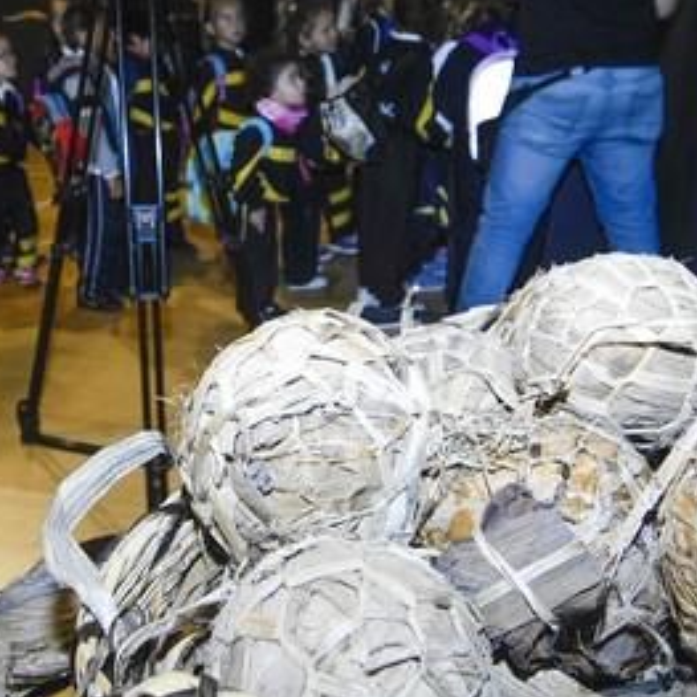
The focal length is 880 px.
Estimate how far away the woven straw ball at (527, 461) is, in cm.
77.1
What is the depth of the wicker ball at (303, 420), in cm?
75.1
